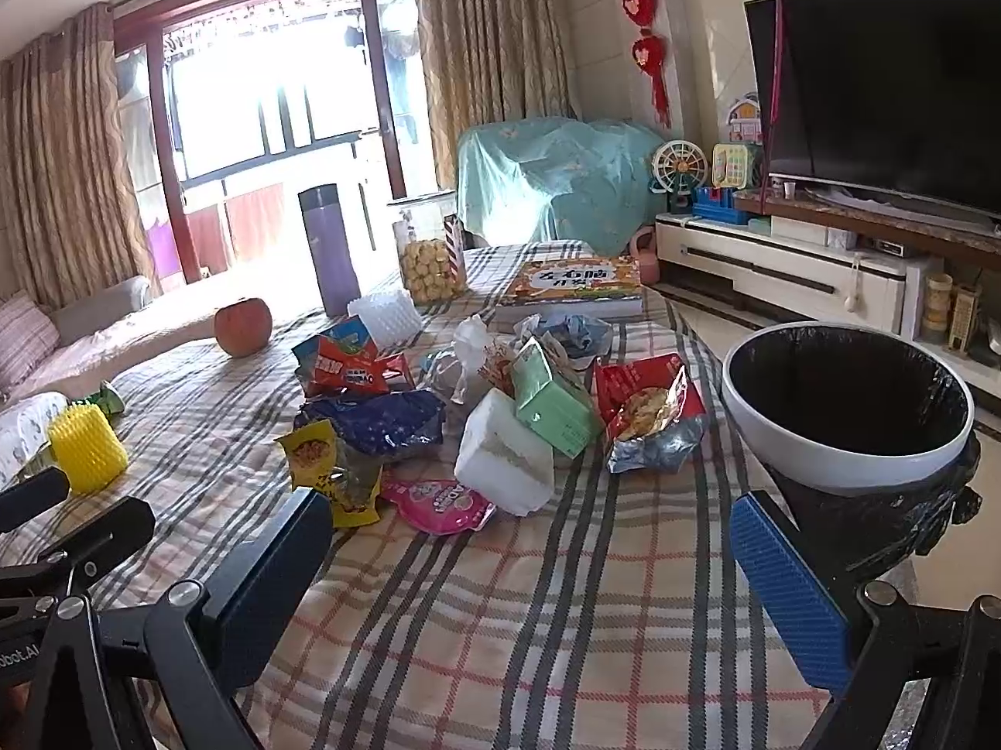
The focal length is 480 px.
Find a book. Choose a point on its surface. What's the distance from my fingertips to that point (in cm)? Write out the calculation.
Where the fingertips would meet: at (531, 485), depth ≈ 12.9 cm
Book: at (588, 285), depth ≈ 54.4 cm
Ahead = object depth - fingertip depth = 54.4 - 12.9 = 41.5 cm
Right of the fingertips ≈ 6.9 cm
Down from the fingertips ≈ -11.5 cm
Total distance = √(ahead² + right² + down²) = √(41.5² + 6.9² + (-11.5)²) = 43.6 cm
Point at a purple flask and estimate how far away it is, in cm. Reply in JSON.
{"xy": [322, 212], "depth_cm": 62.2}
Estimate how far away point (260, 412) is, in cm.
41.2
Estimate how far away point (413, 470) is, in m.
0.313
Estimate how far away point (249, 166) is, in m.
3.281
